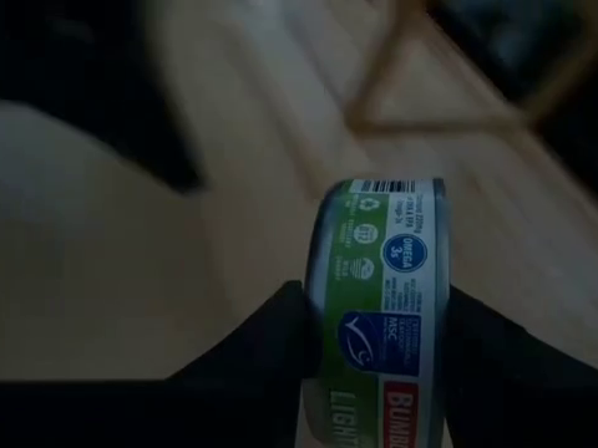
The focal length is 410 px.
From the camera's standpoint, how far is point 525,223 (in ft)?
1.054

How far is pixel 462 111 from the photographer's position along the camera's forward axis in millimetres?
402

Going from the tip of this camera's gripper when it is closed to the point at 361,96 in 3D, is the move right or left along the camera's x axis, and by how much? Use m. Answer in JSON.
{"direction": "right", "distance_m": 0.029}

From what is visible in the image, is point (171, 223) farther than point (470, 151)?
No

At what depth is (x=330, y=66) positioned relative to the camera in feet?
1.231

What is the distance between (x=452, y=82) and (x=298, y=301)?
42.7 cm

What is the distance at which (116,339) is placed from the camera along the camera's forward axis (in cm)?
17.4

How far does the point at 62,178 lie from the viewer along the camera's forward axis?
215 mm

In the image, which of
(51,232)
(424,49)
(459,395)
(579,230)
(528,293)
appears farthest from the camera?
(424,49)

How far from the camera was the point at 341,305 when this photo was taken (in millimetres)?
87

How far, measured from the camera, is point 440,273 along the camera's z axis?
0.282ft

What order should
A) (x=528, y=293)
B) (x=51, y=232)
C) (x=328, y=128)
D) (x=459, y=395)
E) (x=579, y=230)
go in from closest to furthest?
(x=459, y=395)
(x=51, y=232)
(x=528, y=293)
(x=328, y=128)
(x=579, y=230)

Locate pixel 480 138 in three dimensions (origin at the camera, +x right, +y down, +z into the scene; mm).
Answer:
(178, -84, 384)

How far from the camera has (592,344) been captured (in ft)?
0.848

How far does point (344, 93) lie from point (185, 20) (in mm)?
147

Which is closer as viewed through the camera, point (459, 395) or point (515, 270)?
point (459, 395)

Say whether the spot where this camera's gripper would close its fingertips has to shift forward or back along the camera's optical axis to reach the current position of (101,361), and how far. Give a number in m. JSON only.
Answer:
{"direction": "forward", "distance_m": 0.059}

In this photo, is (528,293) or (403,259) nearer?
(403,259)

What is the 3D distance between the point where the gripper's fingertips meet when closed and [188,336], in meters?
0.105

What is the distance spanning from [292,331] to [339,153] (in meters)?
0.235

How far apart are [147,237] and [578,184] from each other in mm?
411

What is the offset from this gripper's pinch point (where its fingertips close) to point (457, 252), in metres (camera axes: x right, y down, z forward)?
(0.093, 0.000, 0.165)

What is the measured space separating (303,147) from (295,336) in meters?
0.222

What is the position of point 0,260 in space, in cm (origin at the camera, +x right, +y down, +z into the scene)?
(-12.7, 1.6, 18.0)

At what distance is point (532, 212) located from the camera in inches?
13.14

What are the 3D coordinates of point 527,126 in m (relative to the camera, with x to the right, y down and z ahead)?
(0.254, -0.109, 0.431)

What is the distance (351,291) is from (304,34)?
372 millimetres
